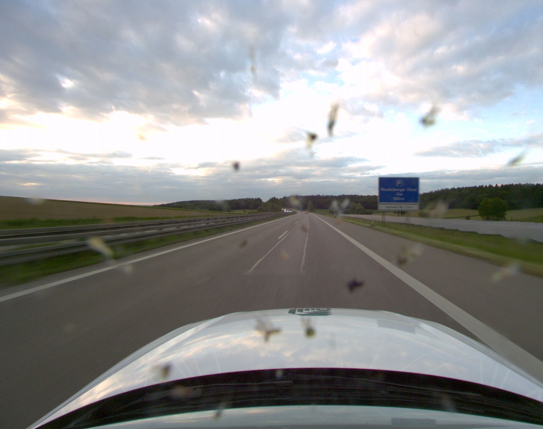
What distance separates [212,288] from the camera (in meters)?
5.48

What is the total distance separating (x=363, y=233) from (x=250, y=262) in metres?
10.5

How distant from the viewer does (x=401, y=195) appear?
23935 mm

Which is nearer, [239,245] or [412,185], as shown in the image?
[239,245]

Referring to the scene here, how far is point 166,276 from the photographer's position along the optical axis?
22.0ft

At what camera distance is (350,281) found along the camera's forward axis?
5381 mm

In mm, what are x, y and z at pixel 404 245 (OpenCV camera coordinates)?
(5536, 1291, 10253)

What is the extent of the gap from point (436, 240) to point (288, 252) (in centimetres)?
733

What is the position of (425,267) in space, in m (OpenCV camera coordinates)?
(4.01, 1.35, 6.35)

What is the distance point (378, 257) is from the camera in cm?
788

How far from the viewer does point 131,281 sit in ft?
20.8

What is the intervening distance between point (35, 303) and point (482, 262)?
9.97m

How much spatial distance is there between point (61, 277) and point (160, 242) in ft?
20.4

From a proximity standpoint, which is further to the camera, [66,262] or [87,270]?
[66,262]

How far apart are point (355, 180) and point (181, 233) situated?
17.0 m

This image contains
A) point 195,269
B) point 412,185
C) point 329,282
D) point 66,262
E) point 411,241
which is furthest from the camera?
point 412,185

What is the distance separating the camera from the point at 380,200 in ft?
79.6

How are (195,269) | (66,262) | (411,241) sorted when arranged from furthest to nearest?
1. (411,241)
2. (66,262)
3. (195,269)

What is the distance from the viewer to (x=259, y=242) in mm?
13435

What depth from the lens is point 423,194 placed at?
2343 centimetres

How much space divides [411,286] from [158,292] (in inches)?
194

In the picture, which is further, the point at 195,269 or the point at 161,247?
the point at 161,247

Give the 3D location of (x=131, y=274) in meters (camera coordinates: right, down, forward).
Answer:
(-3.45, 1.48, 7.20)
